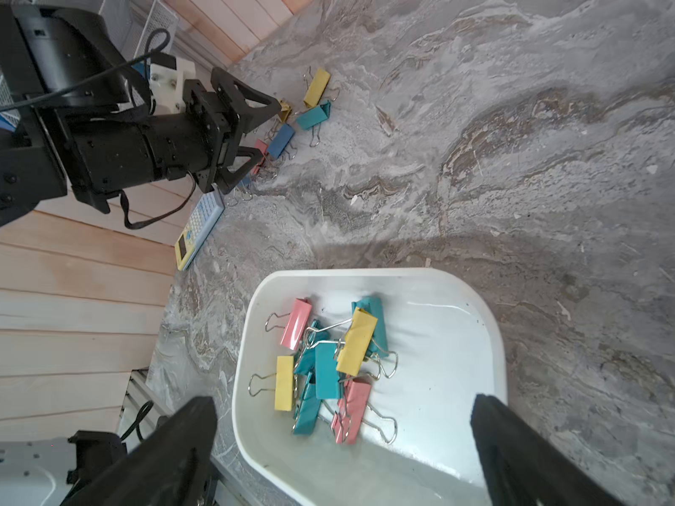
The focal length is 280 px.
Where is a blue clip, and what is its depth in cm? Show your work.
Pixel: (282, 139)
Edges: (271, 155), (290, 126)
Size in pixels = sqrt((290 - 271)**2 + (155 - 126)**2) = 35 px
Actual size ~ 5.4 cm
Depth = focal length * actual size / size in pixels = 280 * 5.4 / 35 = 43.2 cm
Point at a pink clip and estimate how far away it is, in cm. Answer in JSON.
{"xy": [357, 391], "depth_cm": 25.7}
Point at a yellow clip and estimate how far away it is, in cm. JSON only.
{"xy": [360, 332], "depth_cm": 24.9}
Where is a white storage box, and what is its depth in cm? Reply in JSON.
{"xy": [444, 338], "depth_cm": 23.5}
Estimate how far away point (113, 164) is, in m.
0.234
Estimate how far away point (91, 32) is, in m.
0.208
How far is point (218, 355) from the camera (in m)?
0.441
